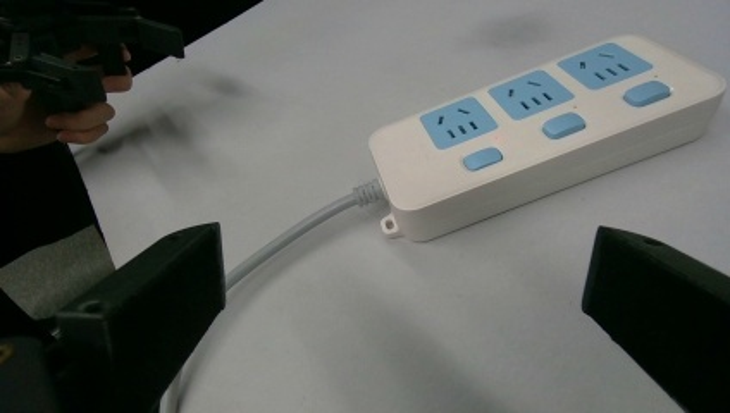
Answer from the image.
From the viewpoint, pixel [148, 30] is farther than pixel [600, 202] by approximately 136mm.
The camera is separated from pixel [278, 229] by 238mm.
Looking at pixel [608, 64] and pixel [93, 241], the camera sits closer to pixel [608, 64].
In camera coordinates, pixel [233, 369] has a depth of 185mm.
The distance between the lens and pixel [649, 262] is 73mm.
